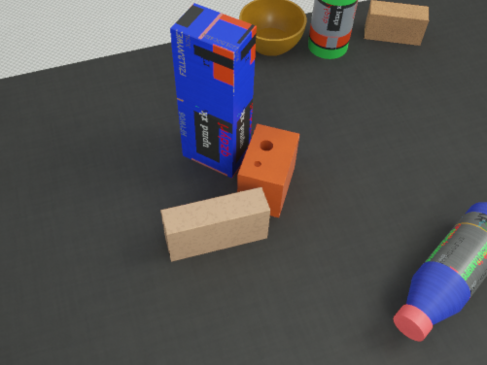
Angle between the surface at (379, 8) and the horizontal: 0 deg
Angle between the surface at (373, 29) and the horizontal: 90 deg
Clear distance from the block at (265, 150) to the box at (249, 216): 0.4 centimeters
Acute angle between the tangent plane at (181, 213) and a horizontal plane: 0 deg
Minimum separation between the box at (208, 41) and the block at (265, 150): 0.7 centimeters
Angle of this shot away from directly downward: 35 deg
